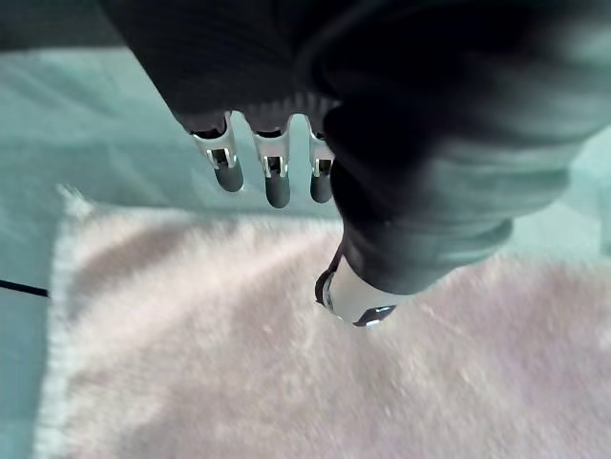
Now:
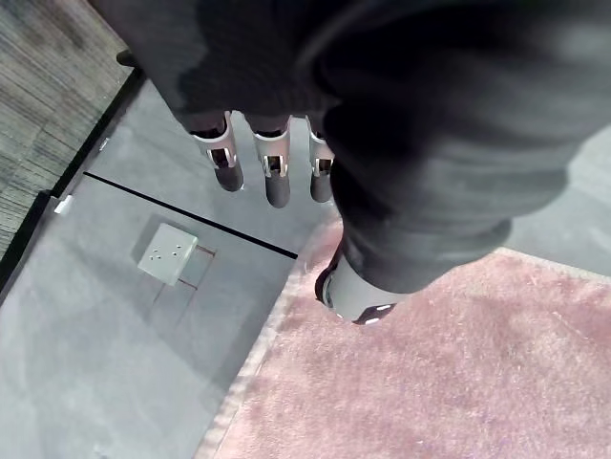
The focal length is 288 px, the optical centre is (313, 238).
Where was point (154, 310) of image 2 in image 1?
out of view
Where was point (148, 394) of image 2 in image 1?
out of view
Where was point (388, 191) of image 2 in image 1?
on the gripper
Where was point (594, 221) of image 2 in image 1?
hidden
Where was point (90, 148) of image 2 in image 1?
out of view
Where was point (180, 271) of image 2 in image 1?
out of view
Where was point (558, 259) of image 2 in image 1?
hidden
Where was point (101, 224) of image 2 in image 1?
out of view
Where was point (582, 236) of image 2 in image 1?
hidden
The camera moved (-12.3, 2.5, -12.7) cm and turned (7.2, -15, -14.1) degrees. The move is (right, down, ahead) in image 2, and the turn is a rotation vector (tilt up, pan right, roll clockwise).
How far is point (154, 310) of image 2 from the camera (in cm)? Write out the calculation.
Match in image 1: out of view, so can't triangulate
Depth ≈ 45.9 cm
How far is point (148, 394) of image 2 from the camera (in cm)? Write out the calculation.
Match in image 1: out of view, so can't triangulate
Depth ≈ 41.7 cm
